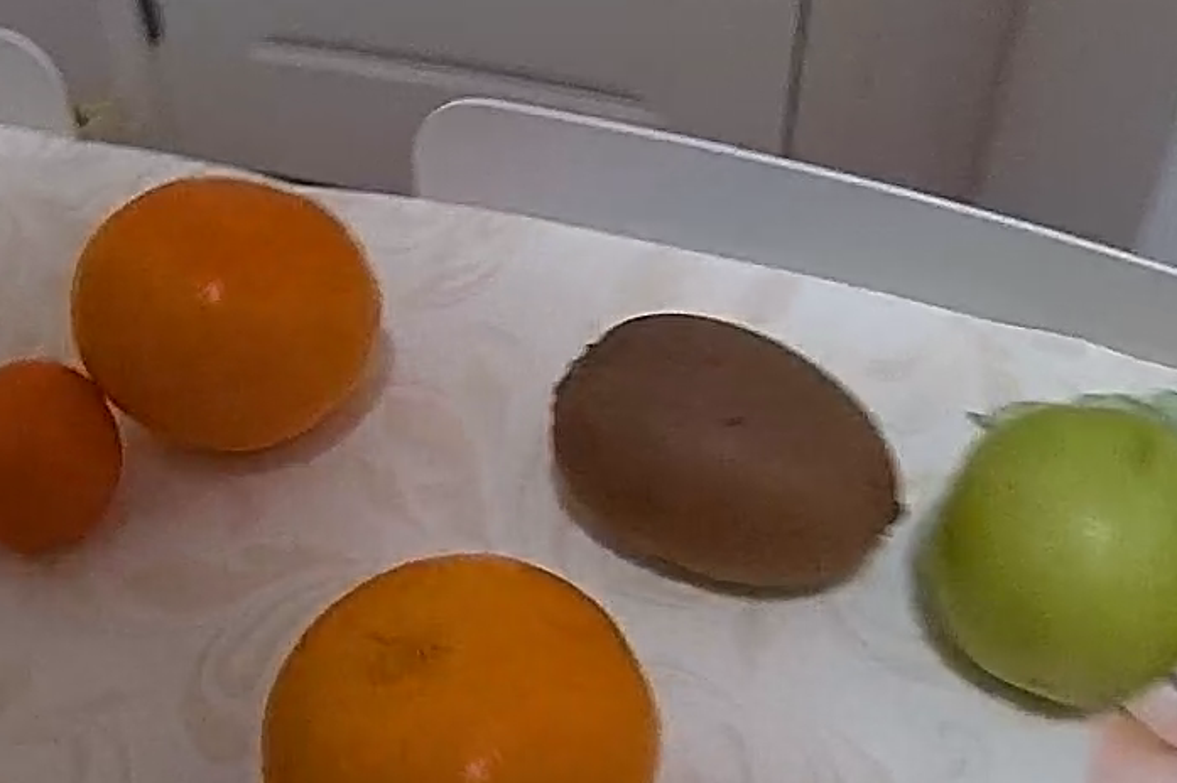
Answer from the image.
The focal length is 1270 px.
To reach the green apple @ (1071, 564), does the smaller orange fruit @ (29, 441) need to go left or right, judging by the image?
right
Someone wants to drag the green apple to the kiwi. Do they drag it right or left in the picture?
left
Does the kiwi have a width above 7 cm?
no
